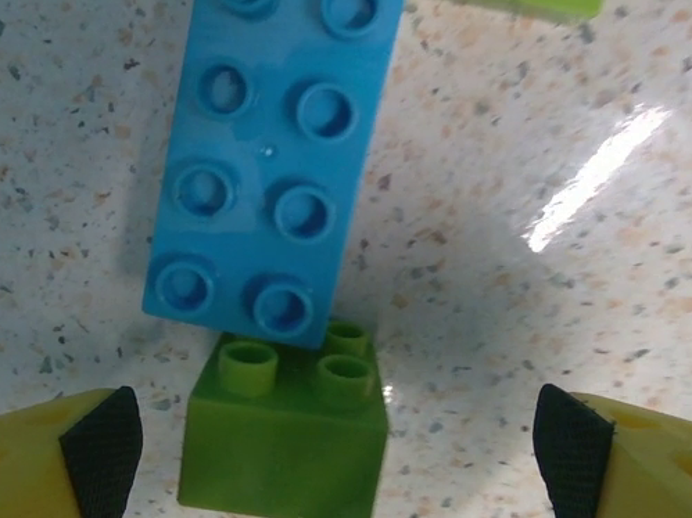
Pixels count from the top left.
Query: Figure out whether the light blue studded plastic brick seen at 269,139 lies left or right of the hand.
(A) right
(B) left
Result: (B)
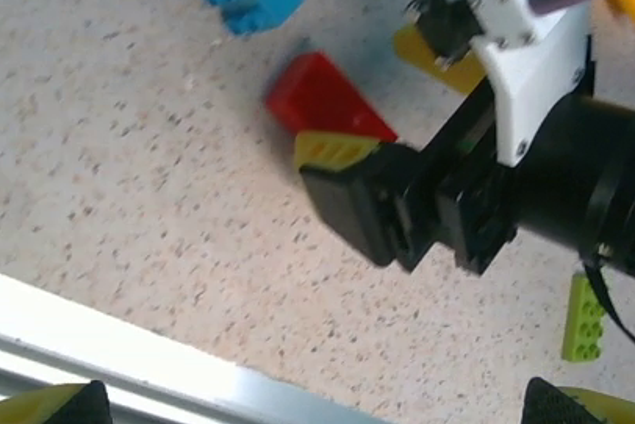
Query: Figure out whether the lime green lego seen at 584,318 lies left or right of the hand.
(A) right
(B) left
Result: (A)
